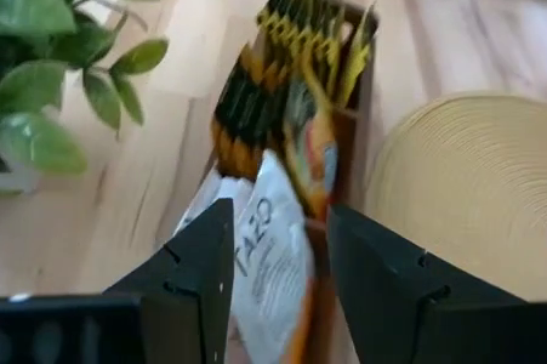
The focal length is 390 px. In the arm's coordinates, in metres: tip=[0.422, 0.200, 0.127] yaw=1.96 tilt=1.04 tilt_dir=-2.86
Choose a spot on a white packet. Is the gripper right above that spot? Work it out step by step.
White packet: pixel (273, 250)
Spot straight below the gripper: (257, 277)
Gap right in the image ≈ 0.006 m
Gap up in the image ≈ 0.012 m
Image right, in the arm's axes = (cos(yaw), sin(yaw)) = (cos(1.96), sin(1.96)) = (-0.379, 0.925)
Image up, in the arm's axes = (-sin(yaw), cos(yaw)) = (-0.925, -0.379)
Move = gap right × image right + gap up × image up = 0.006 × (-0.379, 0.925) + 0.012 × (-0.925, -0.379) = (-0.013, 0.001) m
Target = tip + move = (0.422, 0.200) + (-0.013, 0.001) = (0.409, 0.201) m
Length of the move = √((-0.013)² + 0.001²) = 0.013 m
Lined up (within 0.02 m)? 0.013 < 0.02, so yes
